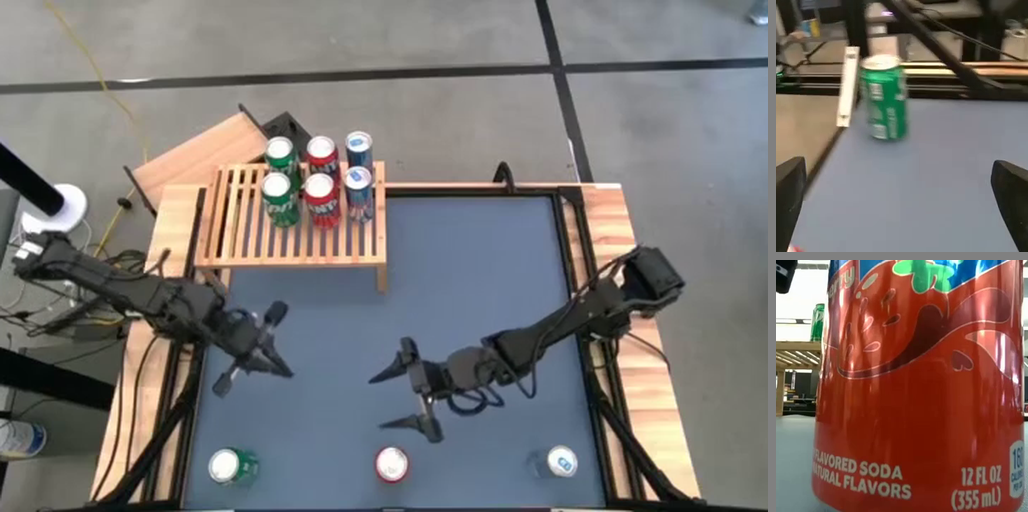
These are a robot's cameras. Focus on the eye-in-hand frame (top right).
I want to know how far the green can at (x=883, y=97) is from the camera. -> Somewhere near 15 inches.
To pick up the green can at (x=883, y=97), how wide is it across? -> I'd say 2 inches.
